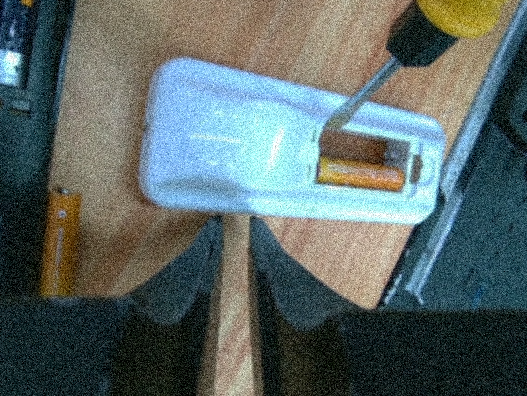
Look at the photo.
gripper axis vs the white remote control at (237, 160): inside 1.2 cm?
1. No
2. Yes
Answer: 1.
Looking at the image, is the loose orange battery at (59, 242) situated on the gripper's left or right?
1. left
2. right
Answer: 1.
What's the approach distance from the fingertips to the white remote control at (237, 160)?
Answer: 0.8 cm
